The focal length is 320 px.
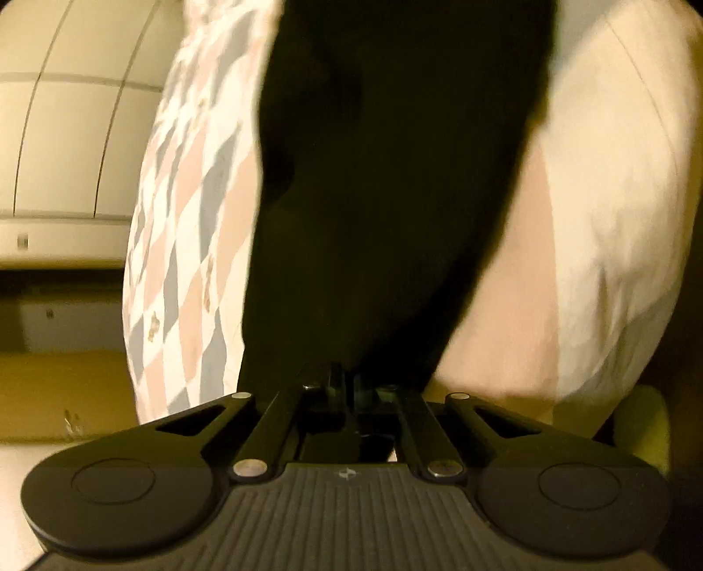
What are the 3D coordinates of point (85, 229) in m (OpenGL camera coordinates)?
(-1.742, 0.444, -1.632)

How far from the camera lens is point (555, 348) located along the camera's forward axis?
4.79 inches

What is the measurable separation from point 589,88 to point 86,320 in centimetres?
395.1

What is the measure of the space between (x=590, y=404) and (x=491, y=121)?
0.14 meters

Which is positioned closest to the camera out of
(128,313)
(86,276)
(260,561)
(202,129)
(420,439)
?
(260,561)

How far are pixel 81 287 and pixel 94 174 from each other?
5.920 feet

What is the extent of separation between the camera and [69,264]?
164.4cm

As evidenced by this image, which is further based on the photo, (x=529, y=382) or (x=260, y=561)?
(x=529, y=382)

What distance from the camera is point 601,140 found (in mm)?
97

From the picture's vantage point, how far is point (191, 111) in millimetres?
575

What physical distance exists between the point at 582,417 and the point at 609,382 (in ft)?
0.07

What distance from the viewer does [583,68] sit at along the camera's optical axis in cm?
9.4

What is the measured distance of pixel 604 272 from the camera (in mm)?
105

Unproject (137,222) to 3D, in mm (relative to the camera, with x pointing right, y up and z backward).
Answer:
(-762, 267, -999)

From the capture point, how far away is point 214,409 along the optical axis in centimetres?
8.3

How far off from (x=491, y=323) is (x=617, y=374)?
0.07 meters

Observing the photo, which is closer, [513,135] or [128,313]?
[513,135]

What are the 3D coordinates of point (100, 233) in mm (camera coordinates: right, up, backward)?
(-1655, 422, -1720)

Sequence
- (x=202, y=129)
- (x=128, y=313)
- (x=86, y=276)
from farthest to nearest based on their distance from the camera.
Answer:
(x=86, y=276)
(x=128, y=313)
(x=202, y=129)

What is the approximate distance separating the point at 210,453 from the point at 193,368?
0.50m

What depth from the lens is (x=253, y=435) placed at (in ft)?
0.23

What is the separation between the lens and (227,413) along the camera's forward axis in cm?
8.0

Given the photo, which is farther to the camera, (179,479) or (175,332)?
(175,332)
